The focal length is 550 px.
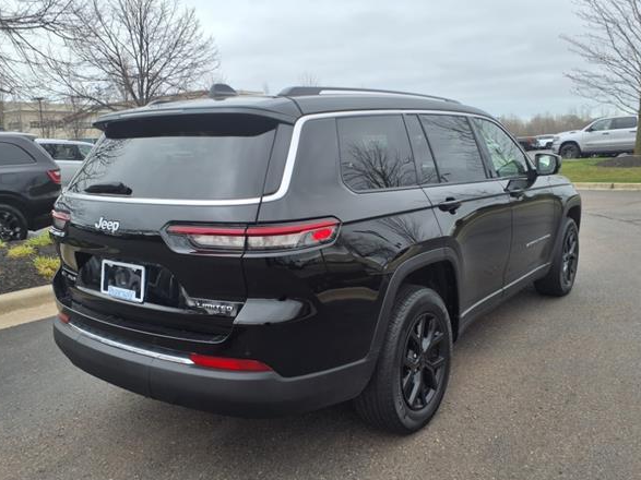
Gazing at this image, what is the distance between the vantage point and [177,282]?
2432 millimetres

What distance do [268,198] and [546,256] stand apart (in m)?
3.45

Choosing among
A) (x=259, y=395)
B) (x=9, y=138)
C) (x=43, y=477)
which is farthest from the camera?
(x=9, y=138)

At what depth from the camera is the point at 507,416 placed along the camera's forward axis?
10.4 ft

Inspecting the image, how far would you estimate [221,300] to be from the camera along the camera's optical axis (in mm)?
2340

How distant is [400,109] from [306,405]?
1.80m

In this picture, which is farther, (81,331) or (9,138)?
(9,138)

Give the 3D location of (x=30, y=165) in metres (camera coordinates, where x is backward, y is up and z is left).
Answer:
(-8.08, 1.10, 4.26)

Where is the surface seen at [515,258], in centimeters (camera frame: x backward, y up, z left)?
(-425, -14, -150)

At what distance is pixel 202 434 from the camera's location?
3.09 meters

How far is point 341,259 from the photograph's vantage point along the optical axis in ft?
8.03

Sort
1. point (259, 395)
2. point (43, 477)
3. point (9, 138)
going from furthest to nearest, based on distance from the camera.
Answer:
point (9, 138), point (43, 477), point (259, 395)

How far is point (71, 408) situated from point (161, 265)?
5.33 ft

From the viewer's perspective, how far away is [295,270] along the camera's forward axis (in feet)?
7.54

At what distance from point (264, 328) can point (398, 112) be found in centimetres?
163

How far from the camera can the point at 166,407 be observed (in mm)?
3437

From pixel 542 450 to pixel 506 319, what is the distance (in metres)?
2.06

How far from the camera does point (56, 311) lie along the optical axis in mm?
5372

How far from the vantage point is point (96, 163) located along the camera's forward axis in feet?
10.1

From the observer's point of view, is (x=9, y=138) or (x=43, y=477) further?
(x=9, y=138)

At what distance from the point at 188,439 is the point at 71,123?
83.0ft

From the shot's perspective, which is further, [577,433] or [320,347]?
[577,433]

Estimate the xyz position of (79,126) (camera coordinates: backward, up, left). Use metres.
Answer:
(-26.38, 5.47, 11.57)
